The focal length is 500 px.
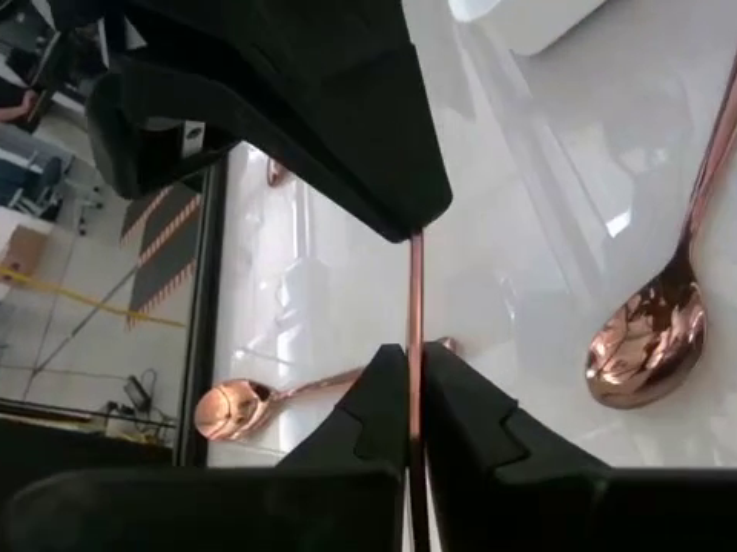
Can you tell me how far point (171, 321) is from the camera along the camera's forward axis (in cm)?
278.8

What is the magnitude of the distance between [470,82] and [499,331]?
0.532ft

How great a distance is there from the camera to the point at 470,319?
0.779 ft

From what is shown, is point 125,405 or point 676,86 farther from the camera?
point 125,405

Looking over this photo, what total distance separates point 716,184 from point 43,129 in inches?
192.40

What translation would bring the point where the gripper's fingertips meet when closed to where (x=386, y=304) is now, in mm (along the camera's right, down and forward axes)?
(-1, -4, 174)

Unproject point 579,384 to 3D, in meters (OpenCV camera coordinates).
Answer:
(0.081, 0.042, 0.189)

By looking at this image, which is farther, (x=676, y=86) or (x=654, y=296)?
(x=676, y=86)

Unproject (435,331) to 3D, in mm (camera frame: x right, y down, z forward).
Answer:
(34, 28, 250)

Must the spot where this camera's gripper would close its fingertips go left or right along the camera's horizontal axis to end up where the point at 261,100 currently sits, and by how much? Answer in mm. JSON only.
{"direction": "left", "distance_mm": 35}

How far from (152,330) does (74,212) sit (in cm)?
292.8

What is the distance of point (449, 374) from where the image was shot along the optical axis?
87 mm

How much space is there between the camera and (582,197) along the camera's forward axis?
0.713 feet

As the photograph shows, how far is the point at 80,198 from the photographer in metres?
5.079

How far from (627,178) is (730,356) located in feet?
0.271

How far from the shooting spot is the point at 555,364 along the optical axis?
199 mm

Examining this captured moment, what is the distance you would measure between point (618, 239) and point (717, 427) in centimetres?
7.7

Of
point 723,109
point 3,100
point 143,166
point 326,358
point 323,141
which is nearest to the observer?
point 323,141

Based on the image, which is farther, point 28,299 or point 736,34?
point 28,299

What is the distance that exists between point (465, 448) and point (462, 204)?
21.2cm

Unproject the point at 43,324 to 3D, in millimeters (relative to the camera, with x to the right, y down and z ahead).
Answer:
(-3055, 456, 4676)

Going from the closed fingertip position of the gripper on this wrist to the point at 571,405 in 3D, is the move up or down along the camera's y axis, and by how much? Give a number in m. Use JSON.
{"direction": "down", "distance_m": 0.029}

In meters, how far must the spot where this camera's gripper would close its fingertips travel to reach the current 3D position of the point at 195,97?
0.080

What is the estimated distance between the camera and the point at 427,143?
113 millimetres

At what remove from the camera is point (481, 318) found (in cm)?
23.3

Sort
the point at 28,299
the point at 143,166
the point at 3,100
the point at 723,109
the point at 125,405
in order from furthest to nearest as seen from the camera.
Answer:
the point at 28,299 → the point at 3,100 → the point at 125,405 → the point at 723,109 → the point at 143,166

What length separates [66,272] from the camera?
16.654 feet
